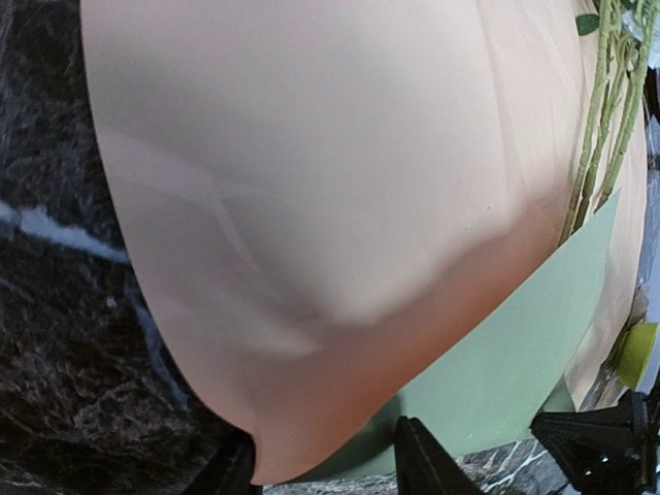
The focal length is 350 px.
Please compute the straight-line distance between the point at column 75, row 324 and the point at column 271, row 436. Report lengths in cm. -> Roughly 6.6 centimeters.
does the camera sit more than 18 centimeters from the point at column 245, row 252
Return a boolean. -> False
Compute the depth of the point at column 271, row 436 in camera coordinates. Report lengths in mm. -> Roughly 98 millimeters.
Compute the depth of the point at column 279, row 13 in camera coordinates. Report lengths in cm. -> Roughly 7.5 centimeters.
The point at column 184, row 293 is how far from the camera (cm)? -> Roughly 7.8 centimeters.
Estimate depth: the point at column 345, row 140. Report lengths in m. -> Roughly 0.092 meters.
